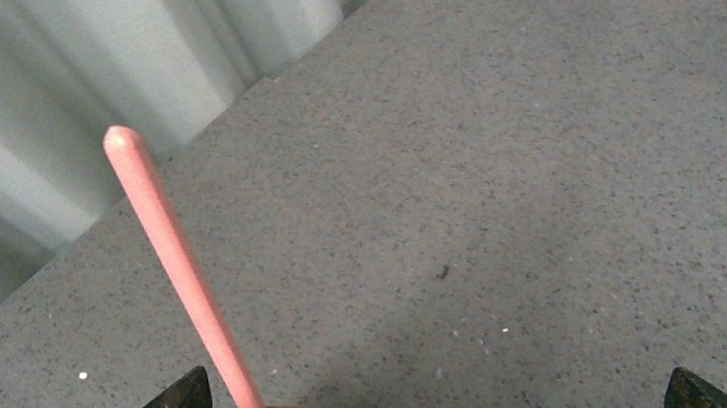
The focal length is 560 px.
the pink chopstick distance from lens ... 12.5 centimeters
the pink chopstick left or right of hand ... left
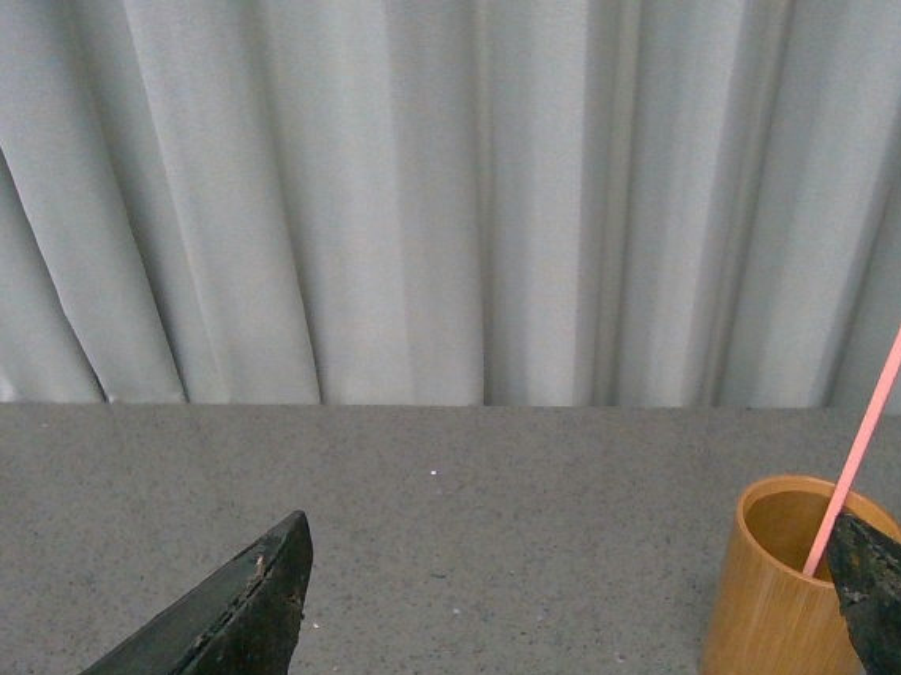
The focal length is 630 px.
the cup distance from lens ... 31.8 centimeters
the cup left or right of hand ... right
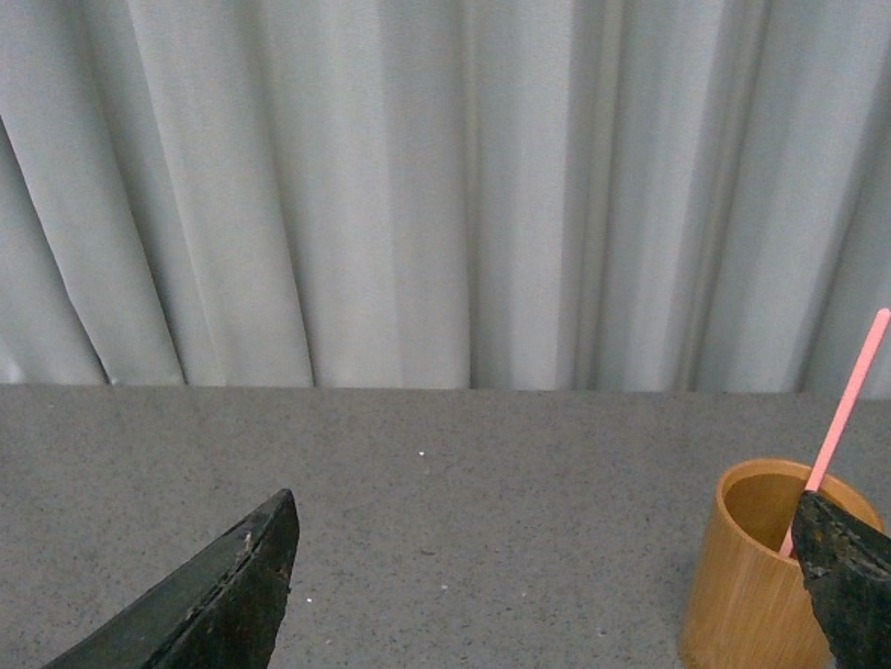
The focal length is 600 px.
the pink chopstick distance from lens ... 32.2 centimeters
the cup left or right of hand ... right
